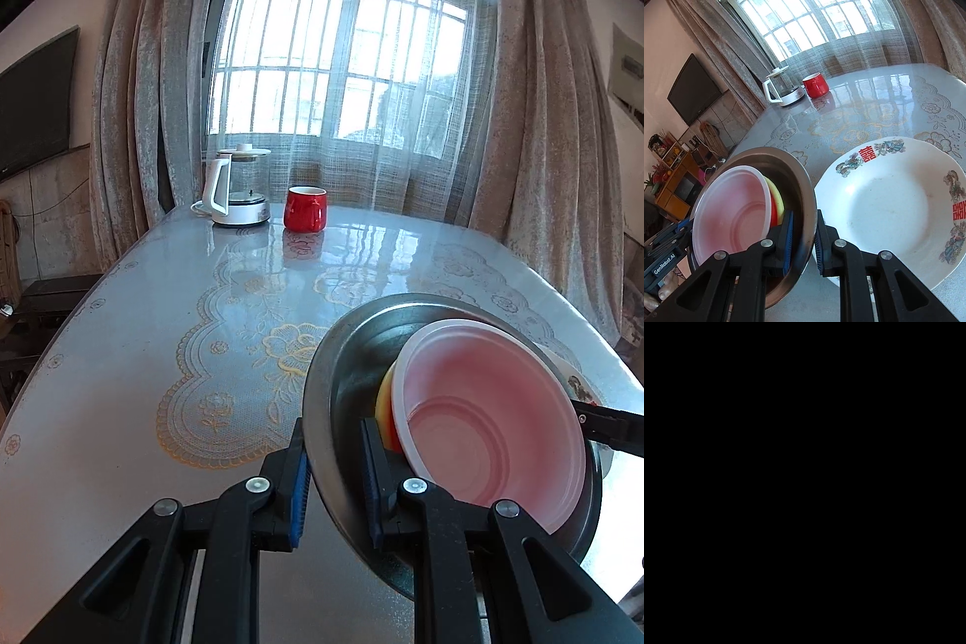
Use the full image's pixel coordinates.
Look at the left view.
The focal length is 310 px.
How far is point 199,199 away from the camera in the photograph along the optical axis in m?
0.975

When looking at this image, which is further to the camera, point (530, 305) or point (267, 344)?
point (530, 305)

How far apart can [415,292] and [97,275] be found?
132.5 centimetres

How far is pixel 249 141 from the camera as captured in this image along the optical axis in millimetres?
913

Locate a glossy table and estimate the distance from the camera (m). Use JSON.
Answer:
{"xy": [141, 347], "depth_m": 0.300}

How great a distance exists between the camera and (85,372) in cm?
25.7

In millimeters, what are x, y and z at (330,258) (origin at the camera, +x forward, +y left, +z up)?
(533, -16, 114)

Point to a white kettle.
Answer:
(239,186)

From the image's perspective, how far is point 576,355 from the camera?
38.1 cm

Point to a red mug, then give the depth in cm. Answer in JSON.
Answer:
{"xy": [305, 209], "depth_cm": 58.2}

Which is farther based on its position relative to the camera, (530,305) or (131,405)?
(530,305)

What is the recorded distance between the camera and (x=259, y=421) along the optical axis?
9.66 inches

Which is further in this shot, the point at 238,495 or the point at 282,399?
the point at 282,399

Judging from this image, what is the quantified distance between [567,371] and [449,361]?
244 mm

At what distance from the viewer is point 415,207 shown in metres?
1.104

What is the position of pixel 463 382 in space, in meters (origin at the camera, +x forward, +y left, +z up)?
(0.160, -0.082, -0.034)

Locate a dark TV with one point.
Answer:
[17,110]

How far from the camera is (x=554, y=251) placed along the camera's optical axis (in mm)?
857

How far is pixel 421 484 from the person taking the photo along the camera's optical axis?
74 millimetres

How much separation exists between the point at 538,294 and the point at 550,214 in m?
0.528

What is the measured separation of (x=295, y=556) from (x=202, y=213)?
0.737 meters

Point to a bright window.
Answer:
(339, 70)
